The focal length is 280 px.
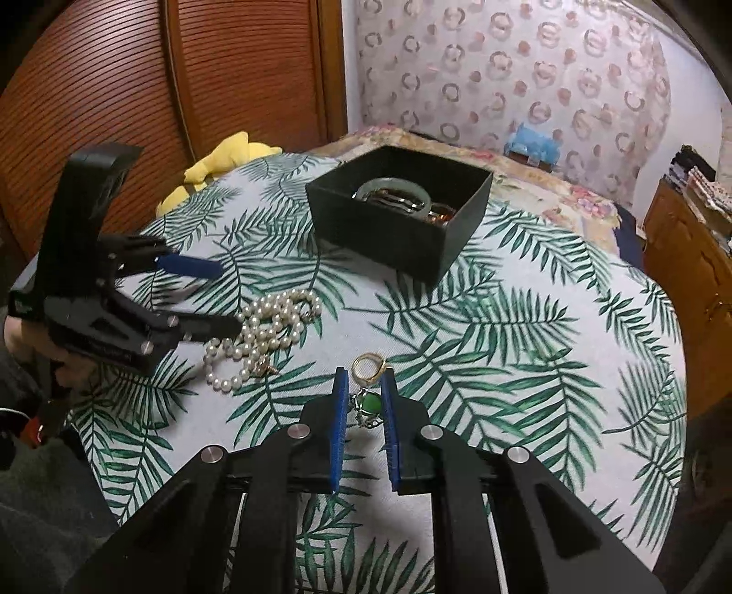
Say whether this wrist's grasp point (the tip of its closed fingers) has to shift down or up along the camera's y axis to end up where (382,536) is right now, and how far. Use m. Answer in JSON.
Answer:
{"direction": "down", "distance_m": 0.080}

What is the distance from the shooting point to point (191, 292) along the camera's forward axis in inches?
8.96

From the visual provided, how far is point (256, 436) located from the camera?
0.147 m

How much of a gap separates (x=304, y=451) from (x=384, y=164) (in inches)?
11.72

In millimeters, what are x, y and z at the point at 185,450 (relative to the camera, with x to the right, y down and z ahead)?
(-115, 92, 139)

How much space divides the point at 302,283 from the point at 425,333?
0.105 meters

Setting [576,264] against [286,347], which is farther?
[576,264]

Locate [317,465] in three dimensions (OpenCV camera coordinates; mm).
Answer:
(-13, 43, 69)

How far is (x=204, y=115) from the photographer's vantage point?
68.9cm

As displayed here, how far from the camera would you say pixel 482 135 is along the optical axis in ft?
5.244

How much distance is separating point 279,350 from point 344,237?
0.363 feet

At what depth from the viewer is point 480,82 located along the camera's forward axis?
4.322 ft

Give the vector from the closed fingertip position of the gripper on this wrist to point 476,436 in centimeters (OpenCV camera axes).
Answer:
(6.3, 3.7, 1.1)

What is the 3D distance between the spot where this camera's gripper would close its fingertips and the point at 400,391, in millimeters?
41

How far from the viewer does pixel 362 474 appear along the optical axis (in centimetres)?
13.2

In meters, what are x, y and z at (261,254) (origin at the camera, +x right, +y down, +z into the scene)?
(-0.098, -0.051, 0.253)

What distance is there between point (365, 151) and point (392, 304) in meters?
1.129

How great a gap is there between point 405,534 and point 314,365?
11.8 centimetres

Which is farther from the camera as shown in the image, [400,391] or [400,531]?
[400,391]

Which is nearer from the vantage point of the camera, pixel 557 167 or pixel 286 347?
pixel 286 347

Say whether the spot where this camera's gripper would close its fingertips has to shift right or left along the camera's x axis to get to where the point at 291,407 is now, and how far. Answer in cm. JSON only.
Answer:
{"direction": "left", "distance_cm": 4.5}

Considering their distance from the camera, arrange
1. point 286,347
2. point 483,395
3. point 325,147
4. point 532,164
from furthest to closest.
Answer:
1. point 532,164
2. point 325,147
3. point 286,347
4. point 483,395

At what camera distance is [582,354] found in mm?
164

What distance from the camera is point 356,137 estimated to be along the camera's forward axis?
1222 millimetres

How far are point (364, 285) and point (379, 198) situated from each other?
10.7 cm

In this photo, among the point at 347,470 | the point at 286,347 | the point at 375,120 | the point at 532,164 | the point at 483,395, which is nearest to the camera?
the point at 347,470

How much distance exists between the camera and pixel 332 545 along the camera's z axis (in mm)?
107
